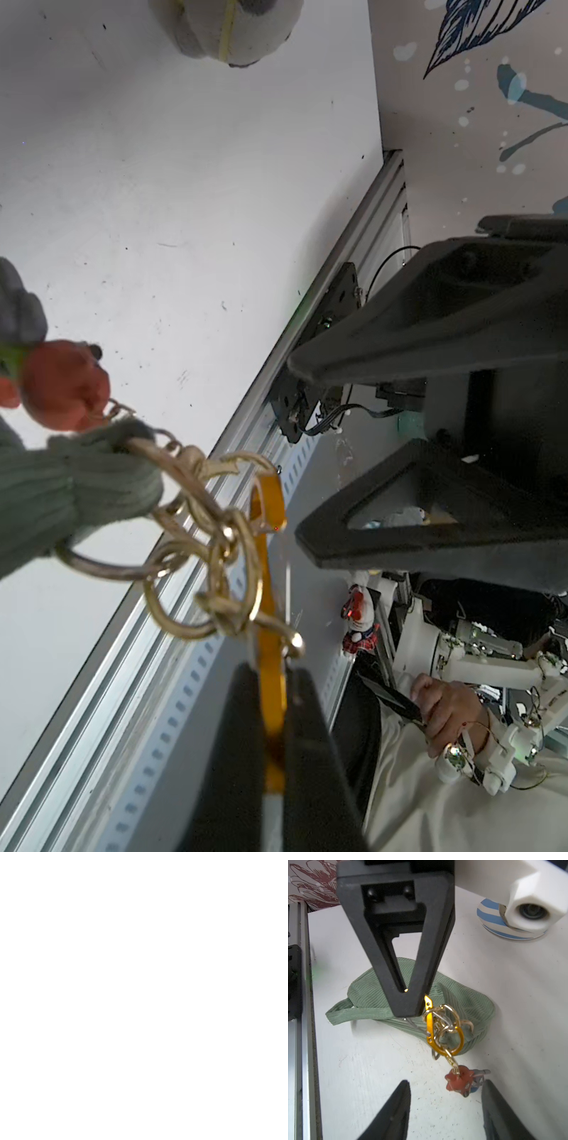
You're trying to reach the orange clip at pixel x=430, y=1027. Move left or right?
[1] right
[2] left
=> 2
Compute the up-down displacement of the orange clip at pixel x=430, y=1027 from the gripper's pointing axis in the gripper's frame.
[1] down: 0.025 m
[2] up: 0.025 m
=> 2
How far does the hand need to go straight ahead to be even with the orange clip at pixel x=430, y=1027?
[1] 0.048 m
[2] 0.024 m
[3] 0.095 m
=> 2
